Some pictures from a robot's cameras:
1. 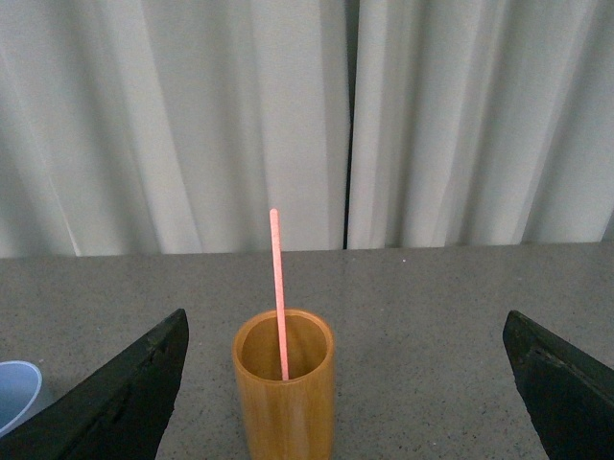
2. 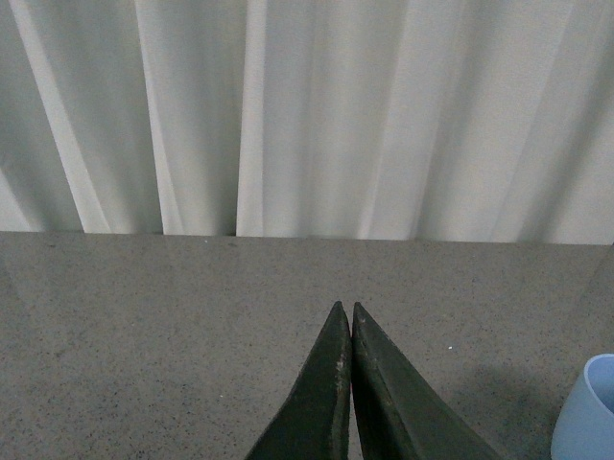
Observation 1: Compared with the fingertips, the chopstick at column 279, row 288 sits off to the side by 3.3 centimeters left.
